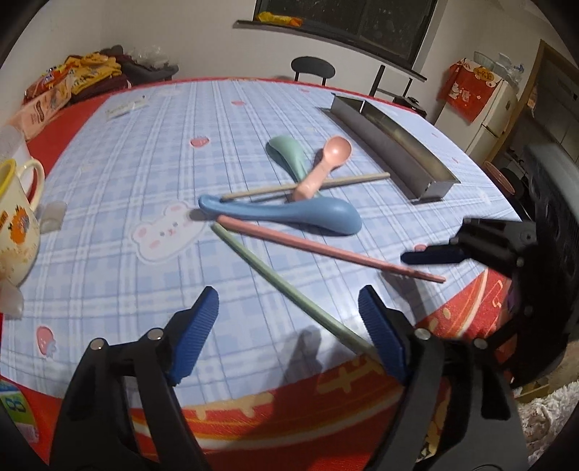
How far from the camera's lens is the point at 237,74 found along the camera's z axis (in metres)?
1.020

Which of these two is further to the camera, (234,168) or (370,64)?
(370,64)

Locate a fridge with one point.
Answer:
(489,109)

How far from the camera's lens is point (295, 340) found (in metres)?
0.132

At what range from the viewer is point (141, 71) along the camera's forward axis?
56.9cm

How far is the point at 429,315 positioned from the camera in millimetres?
161

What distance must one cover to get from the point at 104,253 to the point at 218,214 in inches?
4.16

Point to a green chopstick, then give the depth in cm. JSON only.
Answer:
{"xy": [282, 286], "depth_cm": 15.5}

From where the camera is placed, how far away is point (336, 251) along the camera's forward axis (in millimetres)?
180

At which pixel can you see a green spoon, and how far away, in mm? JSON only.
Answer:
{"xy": [286, 154], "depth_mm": 240}

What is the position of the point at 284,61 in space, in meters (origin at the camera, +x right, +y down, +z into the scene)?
(-0.027, -1.016, 1.038)

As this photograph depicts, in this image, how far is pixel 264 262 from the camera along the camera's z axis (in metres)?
0.165

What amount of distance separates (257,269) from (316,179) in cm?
10.4

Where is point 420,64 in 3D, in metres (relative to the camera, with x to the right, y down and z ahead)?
(1.113, -1.429, 1.237)

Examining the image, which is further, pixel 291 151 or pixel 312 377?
pixel 291 151

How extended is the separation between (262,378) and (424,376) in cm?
9.5

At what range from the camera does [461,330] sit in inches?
6.10

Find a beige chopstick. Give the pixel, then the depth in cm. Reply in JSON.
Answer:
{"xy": [357, 180], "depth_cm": 25.4}

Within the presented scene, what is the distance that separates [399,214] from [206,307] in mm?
227

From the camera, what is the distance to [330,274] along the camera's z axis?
169 mm

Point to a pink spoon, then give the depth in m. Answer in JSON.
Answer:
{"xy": [322, 163], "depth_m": 0.225}

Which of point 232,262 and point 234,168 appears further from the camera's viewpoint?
point 234,168

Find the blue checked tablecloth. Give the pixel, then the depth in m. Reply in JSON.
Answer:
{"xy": [145, 174], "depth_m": 0.195}
